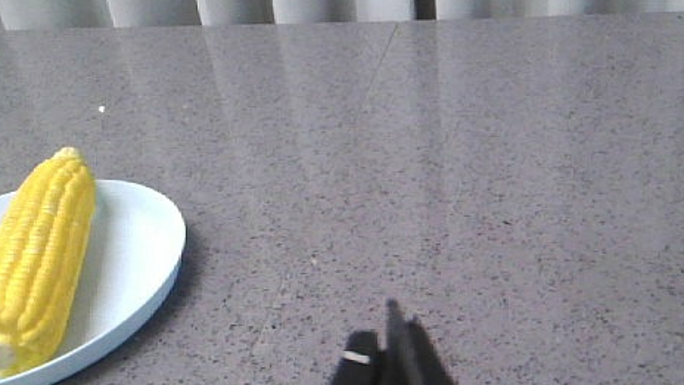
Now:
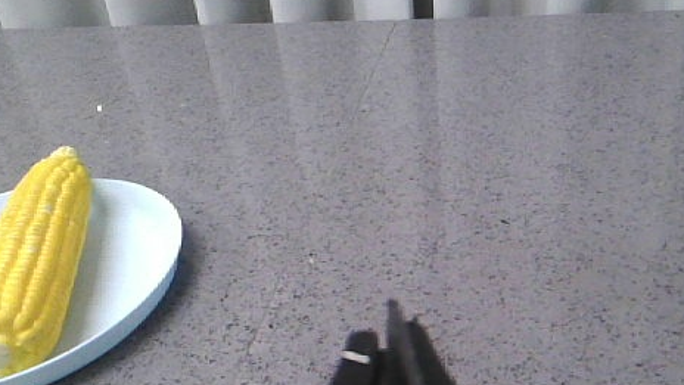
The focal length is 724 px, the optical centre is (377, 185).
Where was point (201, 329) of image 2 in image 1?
[204, 330]
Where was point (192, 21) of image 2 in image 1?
[194, 22]
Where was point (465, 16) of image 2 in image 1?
[466, 18]
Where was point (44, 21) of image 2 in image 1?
[47, 22]
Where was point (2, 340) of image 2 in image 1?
[6, 340]
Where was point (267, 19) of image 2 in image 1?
[269, 20]
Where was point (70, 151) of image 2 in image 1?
[72, 152]
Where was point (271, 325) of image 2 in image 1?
[274, 325]
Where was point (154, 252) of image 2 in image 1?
[156, 253]
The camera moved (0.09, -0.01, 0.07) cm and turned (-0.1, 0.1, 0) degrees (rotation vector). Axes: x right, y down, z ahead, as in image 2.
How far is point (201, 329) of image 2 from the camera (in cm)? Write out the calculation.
In image 1: (204, 330)
Lens distortion: small
Corrected for the turn = (204, 330) rotated by (0.1, -0.1, 0) degrees = (203, 329)
Disparity in x = 203 − 201 = 2 px, too small to triangulate
Depth ≈ 38.1 cm
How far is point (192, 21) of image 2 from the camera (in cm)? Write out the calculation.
In image 1: (194, 22)
Lens distortion: small
Corrected for the turn = (194, 22) rotated by (0.1, -0.1, 0) degrees = (193, 21)
Disparity in x = 193 − 192 = 1 px, too small to triangulate
Depth ≈ 83.8 cm
